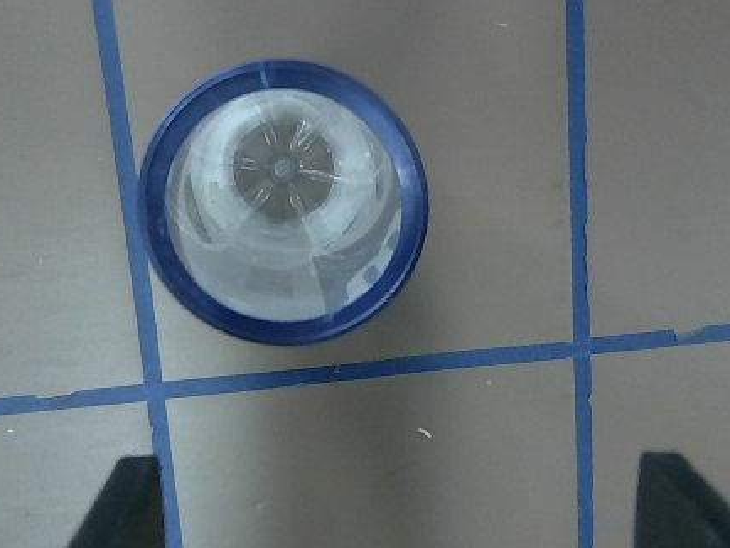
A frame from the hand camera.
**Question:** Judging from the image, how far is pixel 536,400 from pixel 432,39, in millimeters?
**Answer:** ~208 mm

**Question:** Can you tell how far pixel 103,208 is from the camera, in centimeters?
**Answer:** ~40.9 cm

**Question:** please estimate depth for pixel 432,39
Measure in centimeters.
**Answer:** ~41.2 cm

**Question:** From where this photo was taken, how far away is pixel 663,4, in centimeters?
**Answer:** ~42.1 cm

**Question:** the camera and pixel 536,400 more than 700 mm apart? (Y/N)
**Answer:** N

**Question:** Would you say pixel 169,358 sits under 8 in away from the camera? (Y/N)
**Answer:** N

